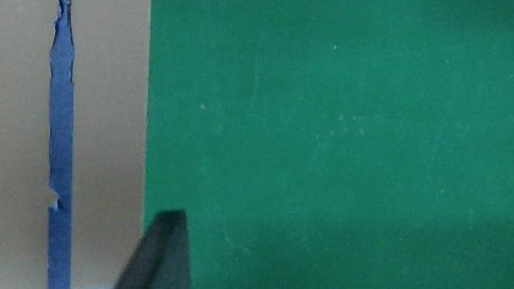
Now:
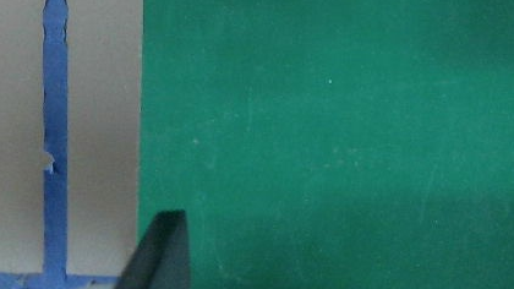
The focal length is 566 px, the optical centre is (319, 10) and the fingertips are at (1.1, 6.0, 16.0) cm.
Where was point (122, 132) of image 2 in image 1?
[126, 167]
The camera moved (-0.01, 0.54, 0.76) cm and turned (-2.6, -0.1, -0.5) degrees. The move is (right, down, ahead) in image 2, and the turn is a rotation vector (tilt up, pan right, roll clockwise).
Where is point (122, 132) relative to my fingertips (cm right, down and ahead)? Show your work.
In image 1: (126, 167)
Lens distortion: small
Corrected for the turn = (126, 167) rotated by (2.6, 0.1, 0.5) degrees = (128, 138)
Disparity in x = 128 - 122 = 6 px, too small to triangulate
Depth ≈ 24.3 cm
Right of the camera = (x - centre x) · depth / focal length = (122 - 319) · 24.3 / 566 = -8.5 cm
Down from the camera = (y - centre y) · depth / focal length = (132 - 10) · 24.3 / 566 = 5.2 cm
From the fingertips = (right, down, depth) - fingertips = (-8.5, 5.2, 24.3) - (1.1, 6.0, 16.0) = (-9.6, -0.8, 8.3) cm
Would the fingertips close on that exact spot? no
